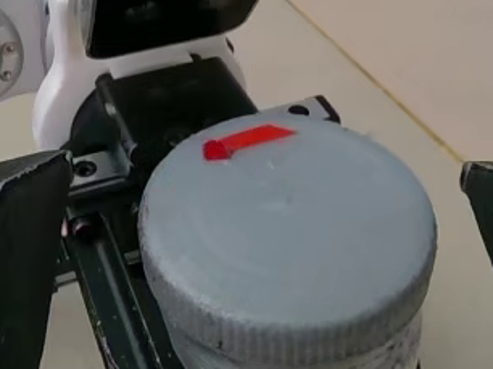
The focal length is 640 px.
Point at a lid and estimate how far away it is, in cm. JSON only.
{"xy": [287, 231], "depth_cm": 9.8}
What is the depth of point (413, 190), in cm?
10.5
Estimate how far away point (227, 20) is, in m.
0.161
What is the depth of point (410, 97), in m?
0.467
